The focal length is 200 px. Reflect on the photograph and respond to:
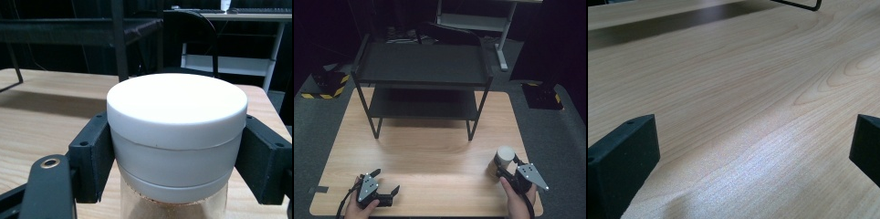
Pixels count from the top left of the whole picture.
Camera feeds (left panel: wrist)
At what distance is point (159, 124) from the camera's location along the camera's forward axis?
0.063m

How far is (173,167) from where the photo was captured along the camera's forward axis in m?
0.068

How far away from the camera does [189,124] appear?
6.1 cm

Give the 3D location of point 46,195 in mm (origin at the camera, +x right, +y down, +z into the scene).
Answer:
(-26, 23, 53)

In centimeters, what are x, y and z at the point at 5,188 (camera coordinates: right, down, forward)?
(-17.8, 10.1, 25.9)

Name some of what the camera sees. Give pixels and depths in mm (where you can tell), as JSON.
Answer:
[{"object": "white lid", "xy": [177, 103]}, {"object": "jar", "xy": [176, 137], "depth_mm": 63}]

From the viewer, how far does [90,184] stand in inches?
2.83

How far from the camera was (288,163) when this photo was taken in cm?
6.6

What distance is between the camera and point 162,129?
2.47 inches

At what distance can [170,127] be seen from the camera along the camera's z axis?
0.062 meters

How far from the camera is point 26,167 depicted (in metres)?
0.292
